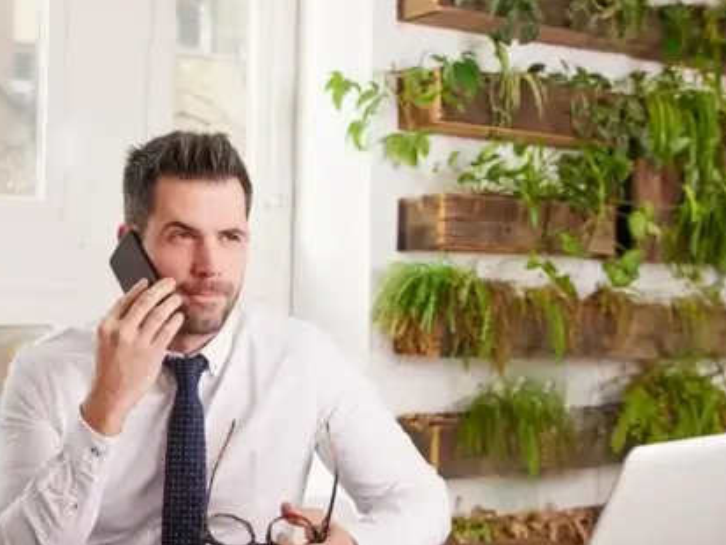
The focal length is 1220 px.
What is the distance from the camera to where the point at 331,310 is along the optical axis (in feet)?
9.86

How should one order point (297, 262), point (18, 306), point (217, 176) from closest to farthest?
1. point (217, 176)
2. point (18, 306)
3. point (297, 262)

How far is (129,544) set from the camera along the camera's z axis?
2.00 metres

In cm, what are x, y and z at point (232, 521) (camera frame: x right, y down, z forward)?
(-22, 42, 204)

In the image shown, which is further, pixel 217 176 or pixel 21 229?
pixel 21 229

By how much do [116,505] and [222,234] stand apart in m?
0.49

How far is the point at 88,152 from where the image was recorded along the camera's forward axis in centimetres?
270

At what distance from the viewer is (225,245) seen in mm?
2102

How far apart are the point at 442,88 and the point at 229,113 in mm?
516

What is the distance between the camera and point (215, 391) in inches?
83.8

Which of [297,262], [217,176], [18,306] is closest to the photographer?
[217,176]

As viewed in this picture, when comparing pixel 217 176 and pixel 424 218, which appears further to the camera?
pixel 424 218

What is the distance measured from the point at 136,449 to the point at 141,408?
0.22 ft

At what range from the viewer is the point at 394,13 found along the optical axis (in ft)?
9.80

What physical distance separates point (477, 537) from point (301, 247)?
2.68 feet

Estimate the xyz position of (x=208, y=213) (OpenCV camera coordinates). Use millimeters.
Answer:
(-266, -101, 2080)

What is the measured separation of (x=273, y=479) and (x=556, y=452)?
1241 millimetres

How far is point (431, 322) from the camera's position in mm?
2900

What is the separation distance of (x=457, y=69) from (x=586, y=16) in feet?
1.62

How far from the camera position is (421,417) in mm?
2994

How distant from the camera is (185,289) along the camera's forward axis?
2.08 meters

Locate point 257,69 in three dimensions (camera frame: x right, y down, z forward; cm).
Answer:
(-26, -51, 303)
